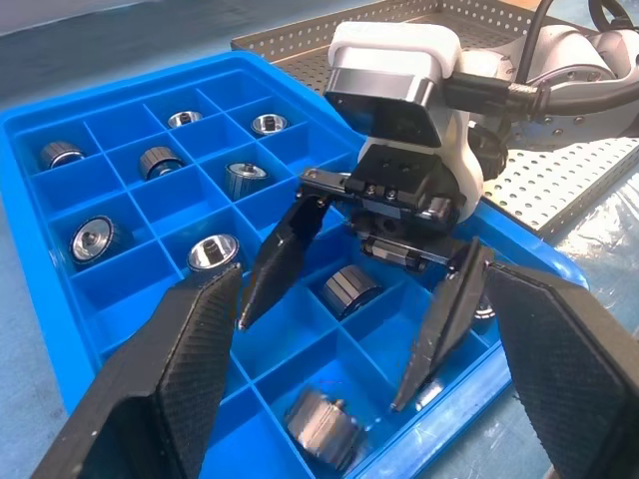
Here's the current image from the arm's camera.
| point (x=254, y=340) observed depth | 8.7 inches |
| closer to viewer point (x=480, y=92) vs point (x=47, y=32) | point (x=480, y=92) |
| depth of point (x=488, y=382) | 6.7 inches |
| point (x=103, y=211) depth value | 10.5 inches |
